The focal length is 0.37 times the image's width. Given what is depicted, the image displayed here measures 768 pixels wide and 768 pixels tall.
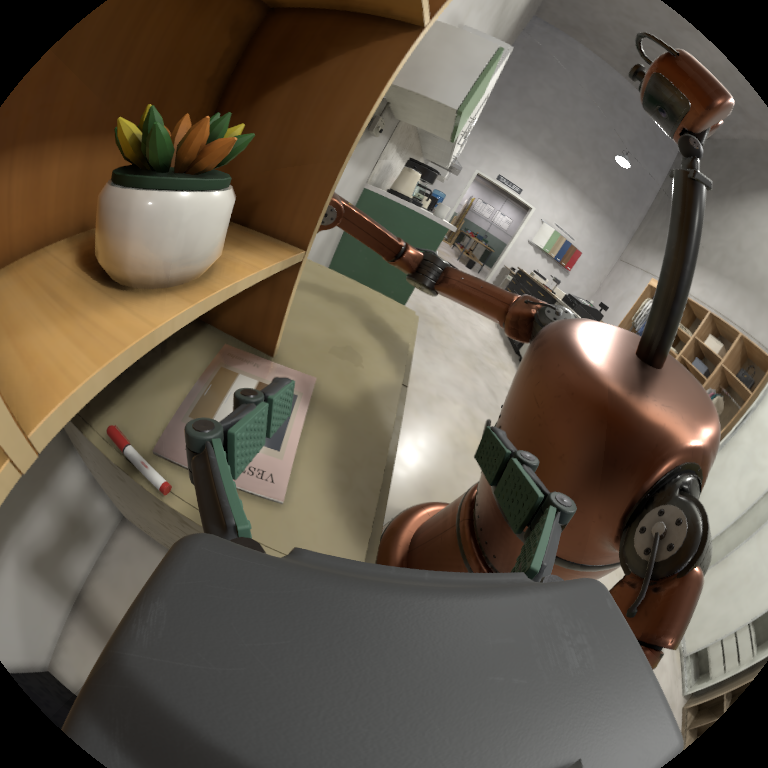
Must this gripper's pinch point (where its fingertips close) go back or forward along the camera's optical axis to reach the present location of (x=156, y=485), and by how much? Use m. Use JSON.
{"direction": "forward", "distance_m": 0.093}

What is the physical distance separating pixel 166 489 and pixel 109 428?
13.0 centimetres

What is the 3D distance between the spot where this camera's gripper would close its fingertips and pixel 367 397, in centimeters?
42.8

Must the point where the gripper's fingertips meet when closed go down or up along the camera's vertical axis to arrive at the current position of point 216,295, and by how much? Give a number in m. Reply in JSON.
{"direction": "up", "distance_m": 0.112}

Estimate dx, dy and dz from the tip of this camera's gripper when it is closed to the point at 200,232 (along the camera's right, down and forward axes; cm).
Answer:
(-16.2, -15.6, 1.8)

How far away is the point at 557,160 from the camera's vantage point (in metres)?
3.882

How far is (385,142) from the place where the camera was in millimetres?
1241

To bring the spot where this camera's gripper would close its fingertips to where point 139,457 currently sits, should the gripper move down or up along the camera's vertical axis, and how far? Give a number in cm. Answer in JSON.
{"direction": "down", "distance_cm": 7.1}

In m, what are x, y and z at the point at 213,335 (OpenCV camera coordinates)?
(-0.353, -0.100, 0.513)

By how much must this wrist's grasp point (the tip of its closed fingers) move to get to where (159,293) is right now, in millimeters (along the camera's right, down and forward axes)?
(-208, -108, 26)

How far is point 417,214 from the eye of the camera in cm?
150.2

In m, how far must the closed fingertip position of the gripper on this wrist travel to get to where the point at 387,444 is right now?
0.365

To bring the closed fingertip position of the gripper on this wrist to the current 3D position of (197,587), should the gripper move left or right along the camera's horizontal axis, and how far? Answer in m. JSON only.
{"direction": "left", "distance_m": 0.030}

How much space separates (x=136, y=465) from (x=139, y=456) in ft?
0.044

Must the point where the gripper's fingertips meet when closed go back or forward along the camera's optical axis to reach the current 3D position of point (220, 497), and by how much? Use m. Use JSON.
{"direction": "back", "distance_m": 0.102}

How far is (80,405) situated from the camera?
10.8cm

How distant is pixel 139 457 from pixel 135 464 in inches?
0.45

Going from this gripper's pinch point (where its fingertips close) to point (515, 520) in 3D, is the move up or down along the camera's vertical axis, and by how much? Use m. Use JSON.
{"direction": "down", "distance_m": 0.040}

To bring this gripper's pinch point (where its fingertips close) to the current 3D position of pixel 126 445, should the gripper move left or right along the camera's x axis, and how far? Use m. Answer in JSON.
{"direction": "left", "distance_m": 0.347}

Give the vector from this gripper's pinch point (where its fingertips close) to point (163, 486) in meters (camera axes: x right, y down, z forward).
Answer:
(-0.277, 0.102, 0.096)
